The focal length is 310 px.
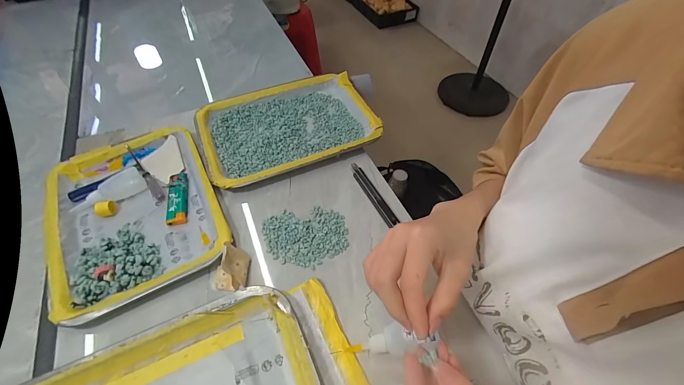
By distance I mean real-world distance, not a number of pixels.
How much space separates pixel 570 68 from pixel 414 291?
0.685ft

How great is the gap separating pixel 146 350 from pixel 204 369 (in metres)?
0.06

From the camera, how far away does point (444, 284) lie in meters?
0.24

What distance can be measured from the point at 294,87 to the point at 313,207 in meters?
0.27

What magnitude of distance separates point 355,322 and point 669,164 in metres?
0.27

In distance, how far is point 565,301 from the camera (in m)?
0.20

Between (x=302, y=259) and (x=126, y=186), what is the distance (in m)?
0.27

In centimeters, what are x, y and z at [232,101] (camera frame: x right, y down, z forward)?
(-19.2, -16.0, 54.5)

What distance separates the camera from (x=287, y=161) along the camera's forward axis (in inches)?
18.03

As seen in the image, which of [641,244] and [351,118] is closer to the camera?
[641,244]

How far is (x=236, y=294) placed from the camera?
321mm

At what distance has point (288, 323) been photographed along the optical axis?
305 mm

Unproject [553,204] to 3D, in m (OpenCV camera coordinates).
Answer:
(0.153, 0.008, 0.224)

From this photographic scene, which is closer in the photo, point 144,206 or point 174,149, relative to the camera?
point 144,206

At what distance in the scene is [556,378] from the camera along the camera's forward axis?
22.0 centimetres

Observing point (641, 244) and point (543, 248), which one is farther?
point (543, 248)

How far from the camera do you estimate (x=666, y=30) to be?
189mm

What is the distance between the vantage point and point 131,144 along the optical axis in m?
0.49

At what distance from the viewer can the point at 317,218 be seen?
0.40 metres

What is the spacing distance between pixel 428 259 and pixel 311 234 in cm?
18.8

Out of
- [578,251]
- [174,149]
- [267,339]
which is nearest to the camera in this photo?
[578,251]

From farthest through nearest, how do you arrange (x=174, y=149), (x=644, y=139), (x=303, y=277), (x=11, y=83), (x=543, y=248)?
(x=11, y=83) → (x=174, y=149) → (x=303, y=277) → (x=543, y=248) → (x=644, y=139)

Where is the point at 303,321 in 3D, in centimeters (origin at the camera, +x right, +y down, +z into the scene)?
(-4.0, 13.3, 32.0)
